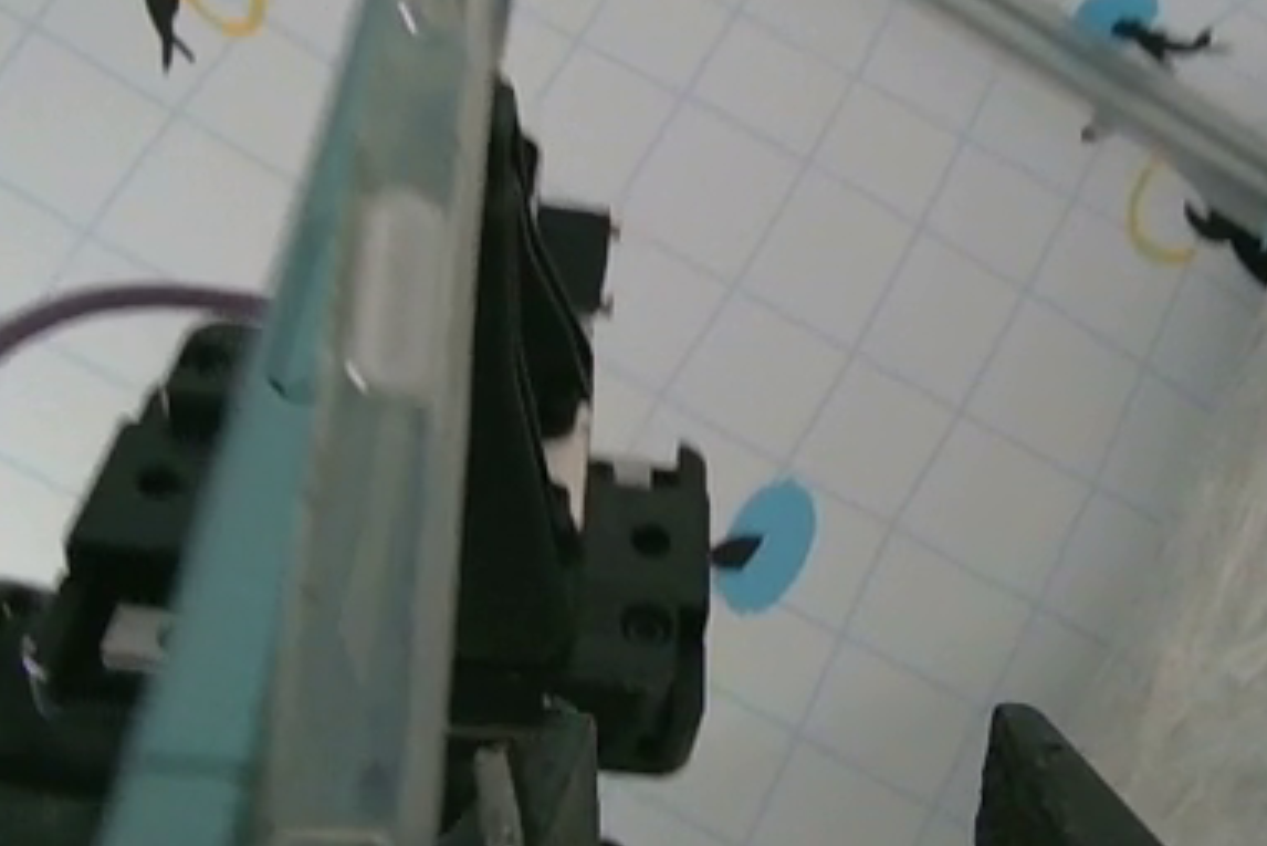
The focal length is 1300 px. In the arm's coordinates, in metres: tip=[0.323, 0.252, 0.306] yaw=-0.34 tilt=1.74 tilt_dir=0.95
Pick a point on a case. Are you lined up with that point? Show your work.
Case: pixel (356, 403)
Spot straight below the gripper: (793, 778)
Gap right in the picture ≈ 0.009 m (as if seen from straight overhead; perspective puts the point's pixel left of the landing spot)
Gap up in the picture ≈ -0.001 m
Picture right, in the arm's axes = (cos(yaw), sin(yaw)) = (cos(-0.34), sin(-0.34)) = (0.943, -0.333)
Picture up, in the arm's axes = (-sin(yaw), cos(yaw)) = (0.333, 0.943)
Move = gap right × picture right + gap up × picture up = 0.009 × (0.943, -0.333) + (-0.001) × (0.333, 0.943) = (0.008, -0.004) m
Target = tip + move = (0.323, 0.252) + (0.008, -0.004) = (0.331, 0.248) m
Distance to move = √(0.008² + (-0.004)²) = 0.009 m
Lined up (within 0.02 m)? 0.009 < 0.02, so yes
